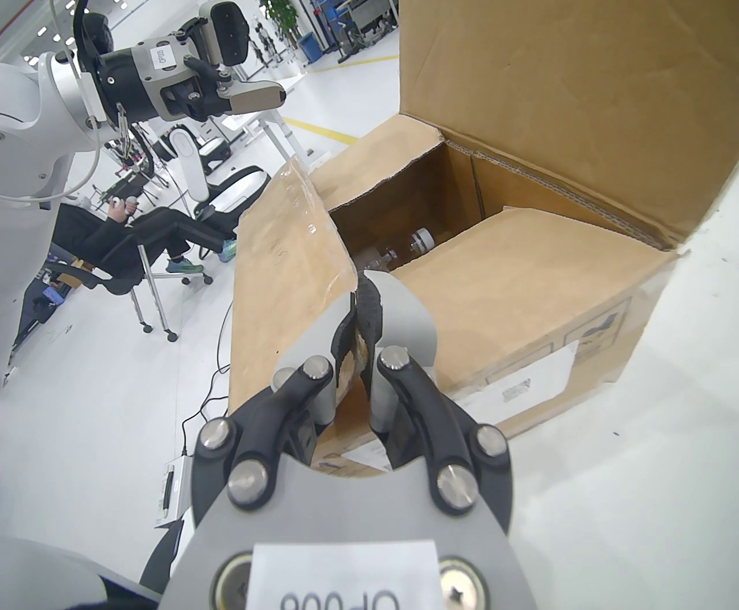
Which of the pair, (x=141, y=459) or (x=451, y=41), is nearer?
(x=451, y=41)

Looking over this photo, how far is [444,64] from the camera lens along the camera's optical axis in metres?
0.239

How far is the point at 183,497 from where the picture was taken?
105.9 cm

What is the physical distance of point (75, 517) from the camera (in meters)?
1.355

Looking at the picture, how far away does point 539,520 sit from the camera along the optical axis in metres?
0.194

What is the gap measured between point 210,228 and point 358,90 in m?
2.402

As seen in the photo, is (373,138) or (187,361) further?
(187,361)

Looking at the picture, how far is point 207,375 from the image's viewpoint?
146.6 cm

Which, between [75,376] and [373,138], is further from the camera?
[75,376]

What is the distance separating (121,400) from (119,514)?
752 mm

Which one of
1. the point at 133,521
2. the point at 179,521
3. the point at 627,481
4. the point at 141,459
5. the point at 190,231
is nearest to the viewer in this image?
the point at 627,481

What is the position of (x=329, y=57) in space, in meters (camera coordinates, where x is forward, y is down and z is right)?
(4.960, -4.445, -0.490)

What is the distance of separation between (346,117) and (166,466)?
3083 millimetres

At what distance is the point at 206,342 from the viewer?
1651 mm

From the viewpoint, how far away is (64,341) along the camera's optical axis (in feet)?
9.738

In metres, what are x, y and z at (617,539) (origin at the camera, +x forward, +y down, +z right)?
(0.165, 0.169, 0.182)

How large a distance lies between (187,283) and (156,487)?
1.494 meters

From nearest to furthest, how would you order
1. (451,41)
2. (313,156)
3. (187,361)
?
(451,41) < (187,361) < (313,156)

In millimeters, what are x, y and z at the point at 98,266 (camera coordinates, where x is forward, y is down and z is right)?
(1584, -171, -1520)

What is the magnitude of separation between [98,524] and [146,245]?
1533mm

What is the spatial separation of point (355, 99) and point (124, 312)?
318.2 cm

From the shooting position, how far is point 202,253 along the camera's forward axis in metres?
2.427

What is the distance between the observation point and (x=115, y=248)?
1.609 m
